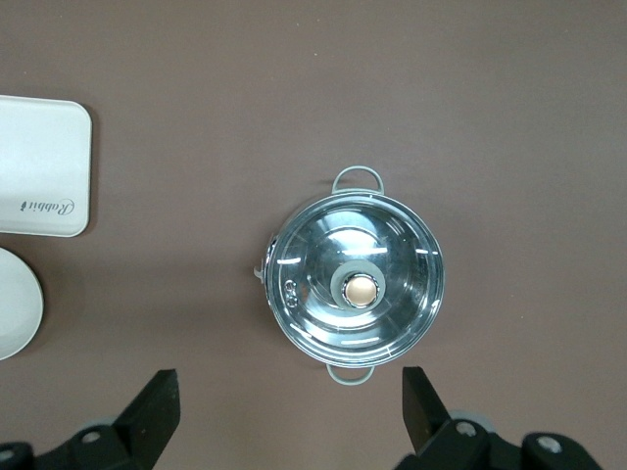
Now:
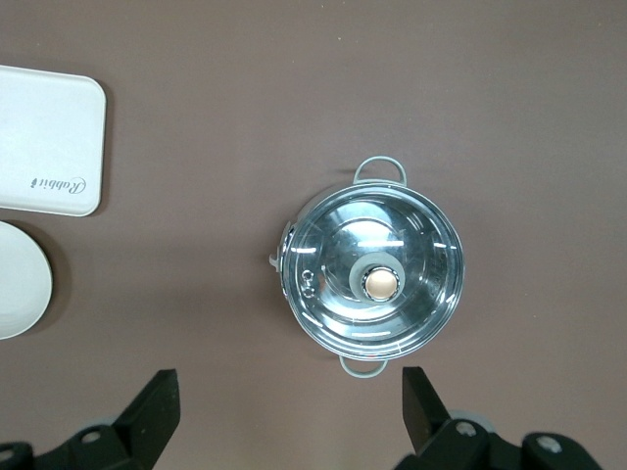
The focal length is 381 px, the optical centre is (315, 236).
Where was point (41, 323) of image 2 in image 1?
[33, 344]
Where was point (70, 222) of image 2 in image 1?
[60, 243]
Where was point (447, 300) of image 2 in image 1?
[430, 304]
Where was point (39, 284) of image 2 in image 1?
[31, 306]
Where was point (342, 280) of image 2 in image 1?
[328, 289]
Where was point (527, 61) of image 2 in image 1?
[498, 68]
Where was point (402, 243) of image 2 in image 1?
[385, 250]
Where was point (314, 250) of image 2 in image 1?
[298, 260]
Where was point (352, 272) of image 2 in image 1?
[333, 280]
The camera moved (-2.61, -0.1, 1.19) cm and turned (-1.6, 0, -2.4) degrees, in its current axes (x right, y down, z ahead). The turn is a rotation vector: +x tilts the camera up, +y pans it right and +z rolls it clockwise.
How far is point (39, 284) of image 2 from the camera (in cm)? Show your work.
Same point in image 1: (31, 306)
Lens distortion: small
With the camera's turn undone = (31, 306) rotated by (1.6, 0, 2.4) degrees = (30, 283)
Parallax in x = 30 - 39 = -9 px, too small to triangulate
Depth: about 62.8 cm
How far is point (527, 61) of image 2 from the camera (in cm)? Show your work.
Same point in image 1: (498, 68)
Lens distortion: small
With the camera's turn undone = (498, 68) rotated by (1.6, 0, 2.4) degrees = (507, 63)
Parallax in x = 507 - 527 = -20 px
Pixels from centre = 507 - 315 = 192 px
Depth = (focal length * move right - pixels from centre * move ahead) / parallax = (381 * (-2.61) - 192 * 1.19) / (-20) = (-994.41 - 228.48) / (-20) = -1222.89 / (-20) = 61.1 cm
